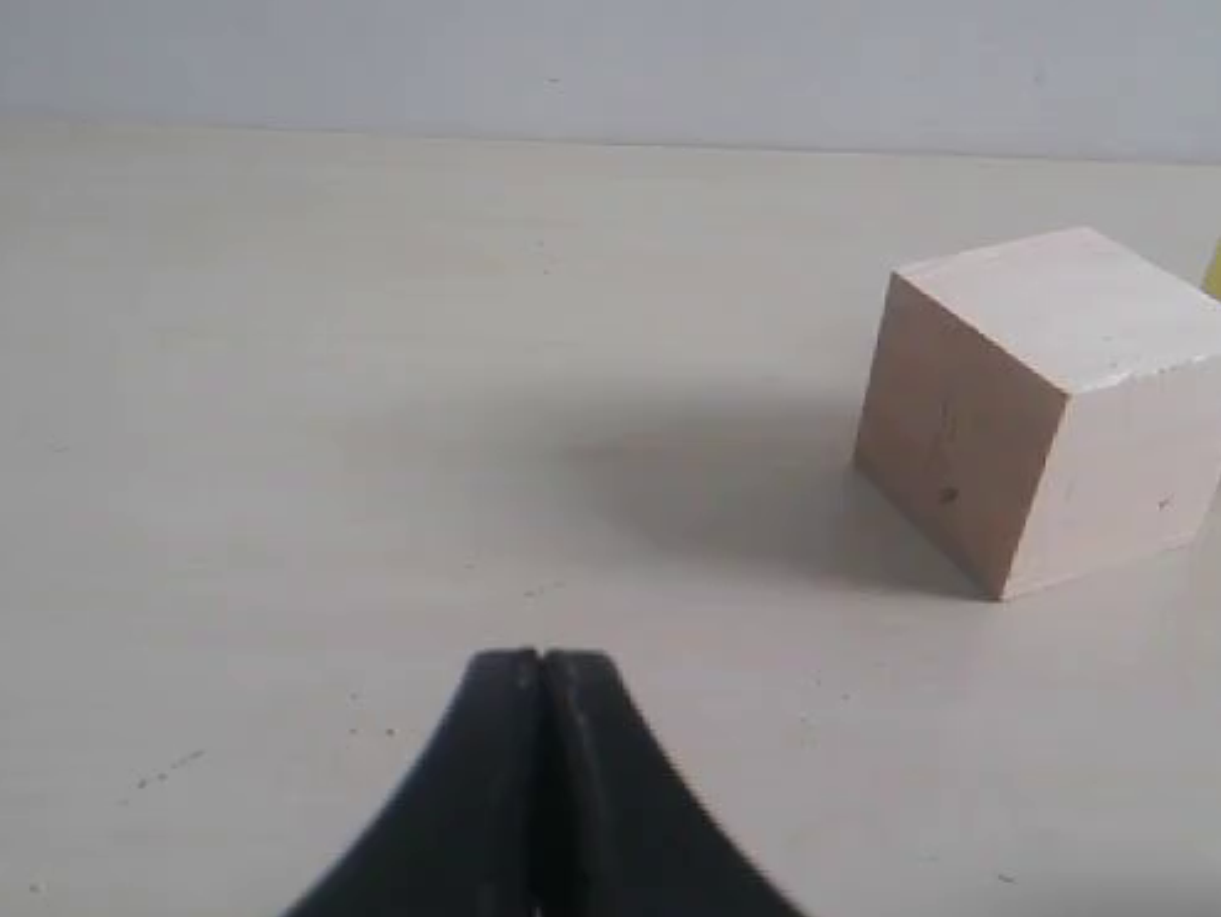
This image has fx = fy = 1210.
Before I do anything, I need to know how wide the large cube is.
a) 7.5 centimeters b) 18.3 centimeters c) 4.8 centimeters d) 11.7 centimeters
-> d
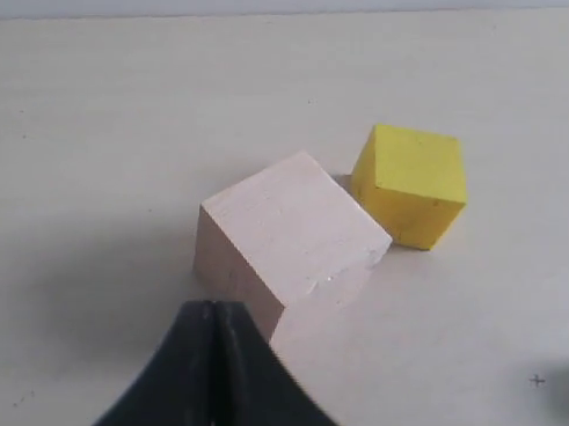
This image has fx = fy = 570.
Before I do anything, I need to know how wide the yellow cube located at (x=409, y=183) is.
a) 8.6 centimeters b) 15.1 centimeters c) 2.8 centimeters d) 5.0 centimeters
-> a
